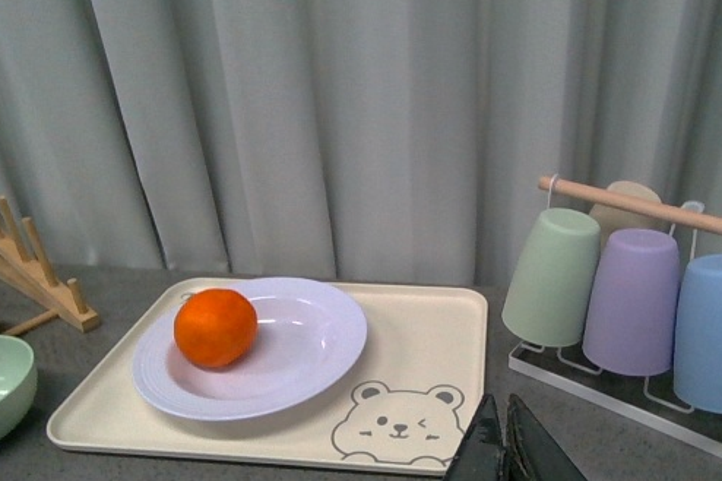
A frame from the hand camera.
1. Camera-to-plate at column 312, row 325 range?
The range from the camera to the plate at column 312, row 325 is 0.629 metres.
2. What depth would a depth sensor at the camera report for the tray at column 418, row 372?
The camera depth at the tray at column 418, row 372 is 0.576 metres.
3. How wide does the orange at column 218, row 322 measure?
The span of the orange at column 218, row 322 from edge to edge is 0.075 metres.
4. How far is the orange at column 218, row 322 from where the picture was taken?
From the viewpoint of this photo, the orange at column 218, row 322 is 0.548 metres away.
